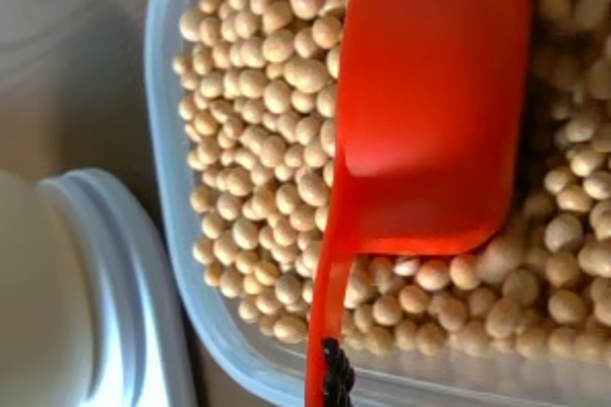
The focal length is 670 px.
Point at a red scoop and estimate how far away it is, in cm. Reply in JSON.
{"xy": [439, 25], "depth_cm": 11.0}
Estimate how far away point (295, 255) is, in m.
0.159
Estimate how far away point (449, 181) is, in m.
0.113
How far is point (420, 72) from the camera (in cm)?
11.1
